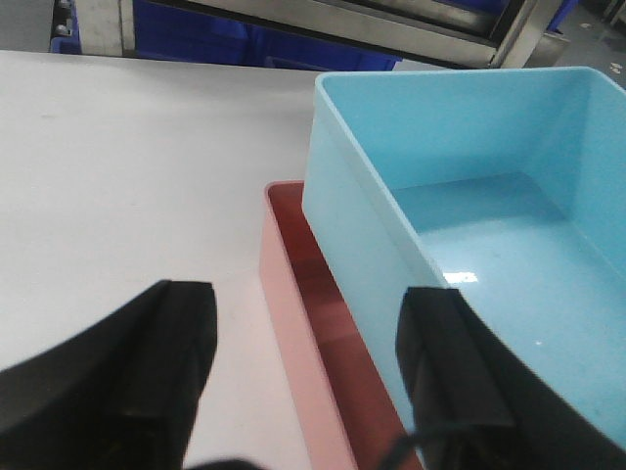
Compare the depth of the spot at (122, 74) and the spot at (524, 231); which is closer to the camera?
the spot at (524, 231)
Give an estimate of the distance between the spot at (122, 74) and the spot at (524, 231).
18 inches
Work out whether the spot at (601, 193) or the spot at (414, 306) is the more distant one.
the spot at (601, 193)
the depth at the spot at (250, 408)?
14 inches
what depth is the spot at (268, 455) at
13 inches
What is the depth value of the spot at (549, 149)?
15 inches
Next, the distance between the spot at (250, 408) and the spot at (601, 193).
12 inches
